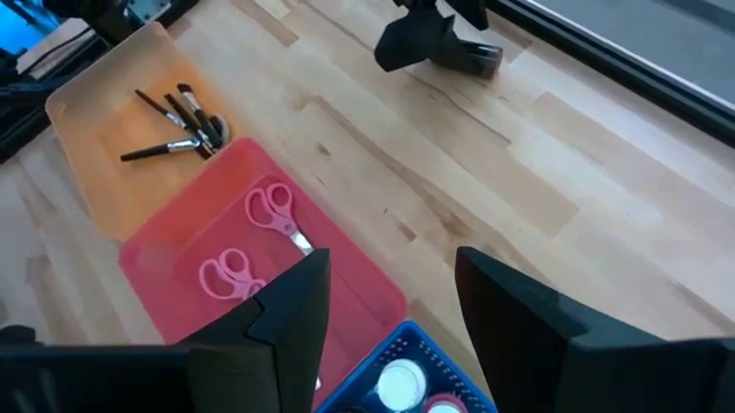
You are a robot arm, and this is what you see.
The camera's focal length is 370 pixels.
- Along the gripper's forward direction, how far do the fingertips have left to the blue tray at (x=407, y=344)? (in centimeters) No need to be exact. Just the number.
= 14
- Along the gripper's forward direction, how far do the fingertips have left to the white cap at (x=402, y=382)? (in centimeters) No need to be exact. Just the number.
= 9
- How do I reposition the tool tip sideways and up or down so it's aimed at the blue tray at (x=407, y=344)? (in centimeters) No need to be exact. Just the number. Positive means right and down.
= (2, 15)
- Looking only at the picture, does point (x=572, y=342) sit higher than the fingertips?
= no
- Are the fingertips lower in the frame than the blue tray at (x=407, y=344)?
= no
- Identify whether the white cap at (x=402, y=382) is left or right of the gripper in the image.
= right
